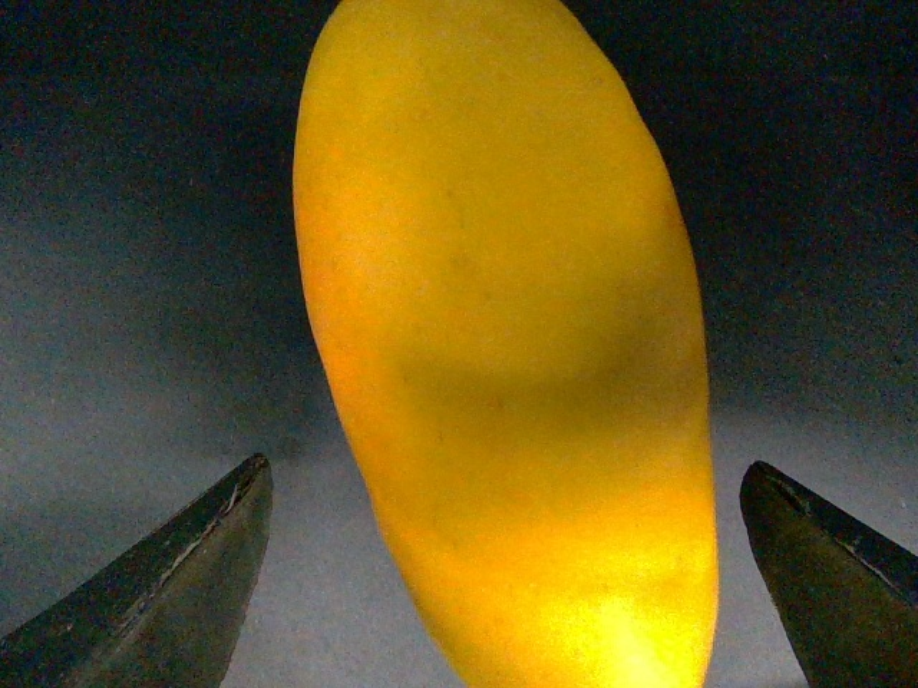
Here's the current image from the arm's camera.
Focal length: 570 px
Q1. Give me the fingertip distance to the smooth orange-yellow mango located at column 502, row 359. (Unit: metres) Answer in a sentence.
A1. The gap between the jaw tips and the smooth orange-yellow mango located at column 502, row 359 is about 0.040 m.

